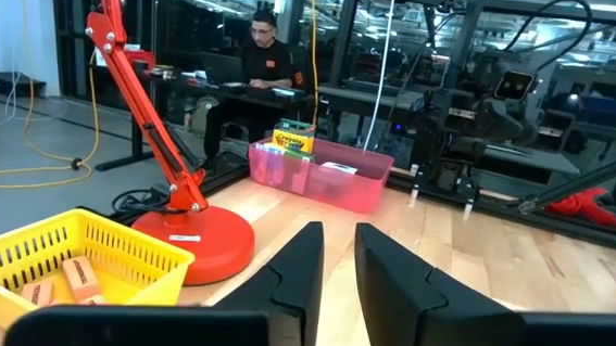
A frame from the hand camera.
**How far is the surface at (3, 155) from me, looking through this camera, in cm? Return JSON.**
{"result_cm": 273.8}

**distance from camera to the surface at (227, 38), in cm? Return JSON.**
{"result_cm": 341.3}

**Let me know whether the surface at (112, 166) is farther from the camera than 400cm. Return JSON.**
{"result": false}

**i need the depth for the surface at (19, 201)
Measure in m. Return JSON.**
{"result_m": 2.169}

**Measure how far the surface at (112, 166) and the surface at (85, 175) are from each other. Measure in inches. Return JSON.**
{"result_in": 9.8}

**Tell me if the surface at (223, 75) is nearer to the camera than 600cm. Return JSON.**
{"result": true}

